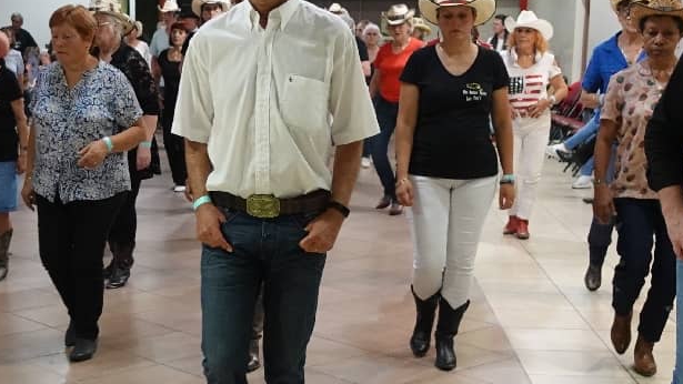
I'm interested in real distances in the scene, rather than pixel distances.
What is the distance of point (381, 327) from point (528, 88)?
3.11 metres

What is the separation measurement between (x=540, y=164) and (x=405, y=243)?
1174 mm

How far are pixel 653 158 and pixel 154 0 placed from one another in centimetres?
1830

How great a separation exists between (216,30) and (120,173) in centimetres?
204

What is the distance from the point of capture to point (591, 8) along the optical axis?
49.1ft

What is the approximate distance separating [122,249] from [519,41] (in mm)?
3519

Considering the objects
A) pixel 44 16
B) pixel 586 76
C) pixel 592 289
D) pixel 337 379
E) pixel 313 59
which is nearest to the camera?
pixel 313 59

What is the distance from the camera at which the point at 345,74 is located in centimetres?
308

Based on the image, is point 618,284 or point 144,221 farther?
point 144,221

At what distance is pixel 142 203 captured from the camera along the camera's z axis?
9.92 m

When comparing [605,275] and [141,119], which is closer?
[141,119]

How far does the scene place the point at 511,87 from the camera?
8305 mm

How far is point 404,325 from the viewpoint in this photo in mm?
5774

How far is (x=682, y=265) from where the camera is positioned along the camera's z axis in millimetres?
3152

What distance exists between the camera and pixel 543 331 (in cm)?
572

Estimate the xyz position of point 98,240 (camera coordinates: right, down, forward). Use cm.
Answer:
(-110, 22, 489)

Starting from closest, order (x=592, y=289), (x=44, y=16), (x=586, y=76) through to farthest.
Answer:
1. (x=592, y=289)
2. (x=586, y=76)
3. (x=44, y=16)

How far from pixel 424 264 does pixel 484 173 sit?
473 mm

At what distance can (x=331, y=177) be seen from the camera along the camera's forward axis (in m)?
3.15

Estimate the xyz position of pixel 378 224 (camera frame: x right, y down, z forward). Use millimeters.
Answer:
(290, 266, 8944)

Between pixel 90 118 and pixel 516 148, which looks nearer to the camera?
pixel 90 118

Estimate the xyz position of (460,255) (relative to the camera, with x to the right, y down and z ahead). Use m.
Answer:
(0.51, 0.28, 4.83)

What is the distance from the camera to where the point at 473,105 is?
4.77 m
